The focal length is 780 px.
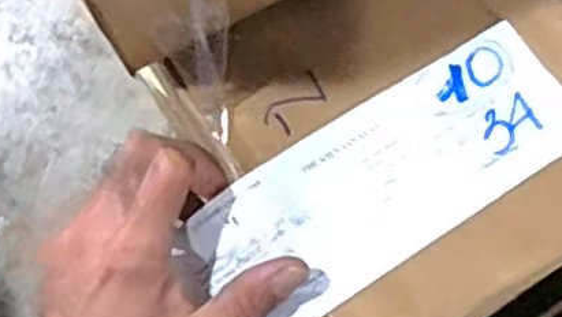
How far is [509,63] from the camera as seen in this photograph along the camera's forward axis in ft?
1.226

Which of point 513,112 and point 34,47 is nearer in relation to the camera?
point 513,112

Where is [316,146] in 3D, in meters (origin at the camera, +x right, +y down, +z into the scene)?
(0.017, -0.005, 0.358)

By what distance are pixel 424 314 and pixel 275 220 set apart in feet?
0.255

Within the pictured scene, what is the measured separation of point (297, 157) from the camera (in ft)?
1.166

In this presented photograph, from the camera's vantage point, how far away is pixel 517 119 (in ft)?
1.189

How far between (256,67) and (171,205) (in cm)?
8.7

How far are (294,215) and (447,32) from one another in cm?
12.1

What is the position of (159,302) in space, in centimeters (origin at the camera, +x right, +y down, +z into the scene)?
(-5.0, 6.0, 32.5)

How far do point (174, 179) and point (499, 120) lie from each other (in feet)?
0.507

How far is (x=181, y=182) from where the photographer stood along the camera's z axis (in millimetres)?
323

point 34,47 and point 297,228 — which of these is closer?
point 297,228

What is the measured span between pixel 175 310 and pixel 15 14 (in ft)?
5.212

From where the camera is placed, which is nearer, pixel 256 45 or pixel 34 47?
pixel 256 45

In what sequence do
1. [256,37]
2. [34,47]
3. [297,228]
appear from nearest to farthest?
1. [297,228]
2. [256,37]
3. [34,47]

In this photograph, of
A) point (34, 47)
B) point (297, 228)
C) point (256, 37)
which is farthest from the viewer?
point (34, 47)

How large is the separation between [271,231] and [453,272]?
0.269 feet

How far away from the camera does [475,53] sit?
0.376 metres

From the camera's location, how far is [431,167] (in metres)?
0.355

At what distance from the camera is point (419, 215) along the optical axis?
0.346m

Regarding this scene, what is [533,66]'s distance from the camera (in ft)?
1.221

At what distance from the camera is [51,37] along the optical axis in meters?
1.762

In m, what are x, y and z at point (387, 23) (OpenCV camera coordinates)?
(0.053, -0.066, 0.383)
